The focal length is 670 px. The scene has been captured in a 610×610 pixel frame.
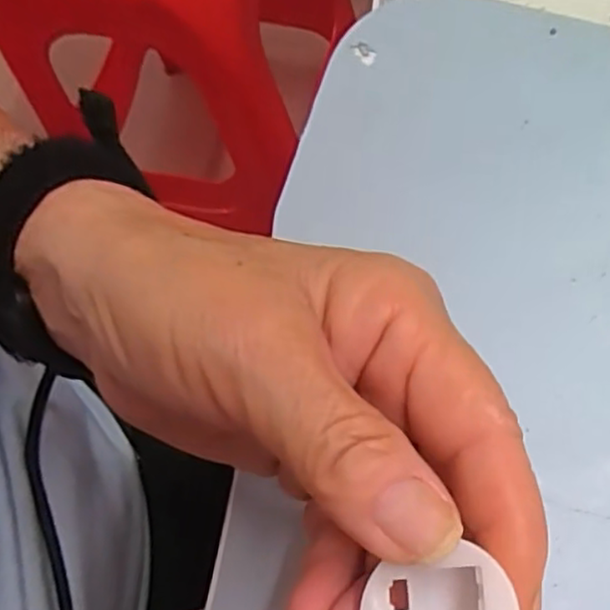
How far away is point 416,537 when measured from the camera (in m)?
0.13

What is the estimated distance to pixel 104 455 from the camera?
14.34 inches

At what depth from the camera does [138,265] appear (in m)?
0.16

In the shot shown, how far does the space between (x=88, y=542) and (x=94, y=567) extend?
1.2cm

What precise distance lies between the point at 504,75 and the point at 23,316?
0.638 ft

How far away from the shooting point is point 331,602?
149 millimetres

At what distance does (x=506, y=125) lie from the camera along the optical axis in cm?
26.9

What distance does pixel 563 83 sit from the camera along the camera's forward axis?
26.2 cm

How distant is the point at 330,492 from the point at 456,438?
0.096 feet

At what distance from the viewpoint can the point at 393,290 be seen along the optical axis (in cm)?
15.4

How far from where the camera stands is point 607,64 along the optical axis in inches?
10.41

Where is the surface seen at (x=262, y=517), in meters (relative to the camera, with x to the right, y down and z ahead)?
(-0.012, 0.073, 0.228)

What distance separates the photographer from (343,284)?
6.14 inches

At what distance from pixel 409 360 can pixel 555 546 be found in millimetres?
105

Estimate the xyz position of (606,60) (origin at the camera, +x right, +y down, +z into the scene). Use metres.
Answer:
(0.125, -0.100, 0.265)

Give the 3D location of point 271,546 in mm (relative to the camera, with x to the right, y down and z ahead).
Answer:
(-9, 83, 227)
